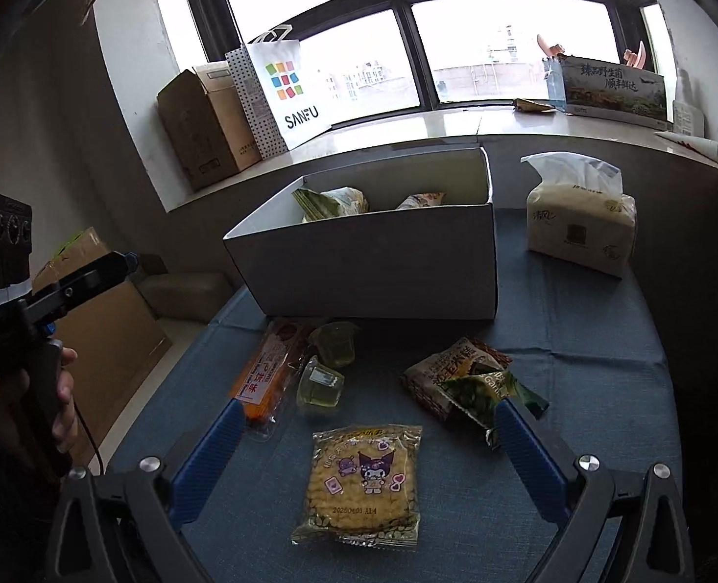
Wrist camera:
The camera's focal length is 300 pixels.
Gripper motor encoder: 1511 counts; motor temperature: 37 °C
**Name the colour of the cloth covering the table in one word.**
Blue

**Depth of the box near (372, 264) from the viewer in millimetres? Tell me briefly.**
Around 279 mm.

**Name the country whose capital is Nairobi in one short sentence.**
Nairobi is the capital of Kenya.

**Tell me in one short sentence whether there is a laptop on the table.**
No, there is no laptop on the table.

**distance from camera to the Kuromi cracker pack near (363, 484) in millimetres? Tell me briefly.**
The depth is 167 mm.

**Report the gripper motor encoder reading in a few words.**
1511 counts

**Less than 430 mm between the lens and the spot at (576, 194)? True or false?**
true

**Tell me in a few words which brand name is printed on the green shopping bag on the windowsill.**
The bag is white; it says SANFU.

